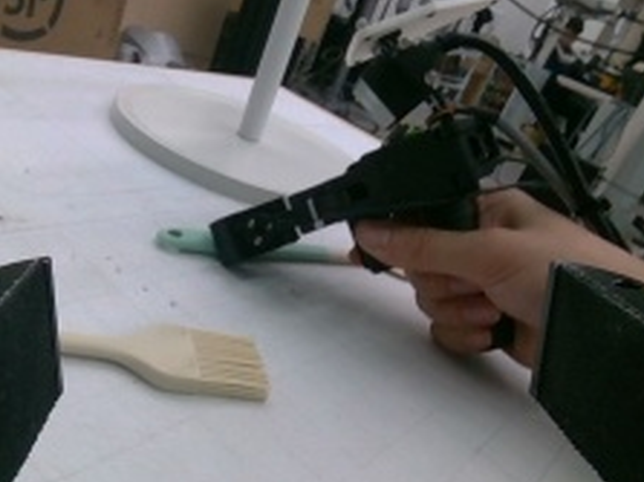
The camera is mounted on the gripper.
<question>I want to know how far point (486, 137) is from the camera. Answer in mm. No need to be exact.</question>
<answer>294 millimetres.</answer>
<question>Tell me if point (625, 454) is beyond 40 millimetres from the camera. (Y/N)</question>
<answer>Y.</answer>
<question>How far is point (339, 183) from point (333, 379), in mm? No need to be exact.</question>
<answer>87 millimetres.</answer>
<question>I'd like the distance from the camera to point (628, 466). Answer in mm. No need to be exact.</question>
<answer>85 millimetres.</answer>
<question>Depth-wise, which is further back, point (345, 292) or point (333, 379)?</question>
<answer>Point (345, 292).</answer>
